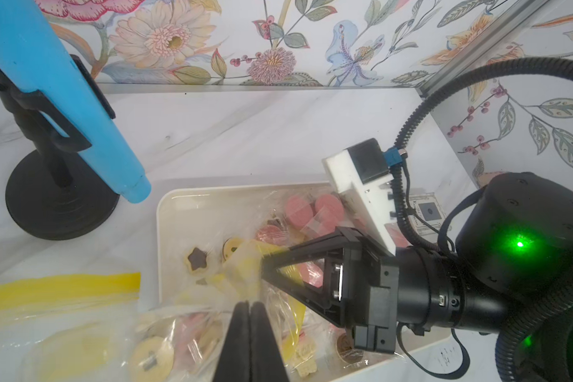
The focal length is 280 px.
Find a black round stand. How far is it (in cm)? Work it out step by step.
Location: (56, 213)
Opposite edges: (20, 162), (90, 231)
Size in the image = √((90 − 20)² + (231 − 162)²) = 98 px
True size ≈ 10.5 cm
Distance = focal length × true size / size in the image = 280 × 10.5 / 98 = 30.0 cm
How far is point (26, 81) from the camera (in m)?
0.155
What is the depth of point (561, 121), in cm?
52.1
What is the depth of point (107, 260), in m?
0.307
